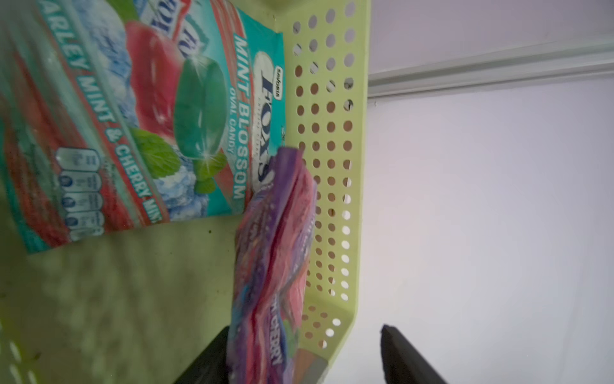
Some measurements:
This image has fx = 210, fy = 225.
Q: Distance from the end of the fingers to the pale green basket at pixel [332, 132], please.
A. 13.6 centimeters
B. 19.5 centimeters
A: A
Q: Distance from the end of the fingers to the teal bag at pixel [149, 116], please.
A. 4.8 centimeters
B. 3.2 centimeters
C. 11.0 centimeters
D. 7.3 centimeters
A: C
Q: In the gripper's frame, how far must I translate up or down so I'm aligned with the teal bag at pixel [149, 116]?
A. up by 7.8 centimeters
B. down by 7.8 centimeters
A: A
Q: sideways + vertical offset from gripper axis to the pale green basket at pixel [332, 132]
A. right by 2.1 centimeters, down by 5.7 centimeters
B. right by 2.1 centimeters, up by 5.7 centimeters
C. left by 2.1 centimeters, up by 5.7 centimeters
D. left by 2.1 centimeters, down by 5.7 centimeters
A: B
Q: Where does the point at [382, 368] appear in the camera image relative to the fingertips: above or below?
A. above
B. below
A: B
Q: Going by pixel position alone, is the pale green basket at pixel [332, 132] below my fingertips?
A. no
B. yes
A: A
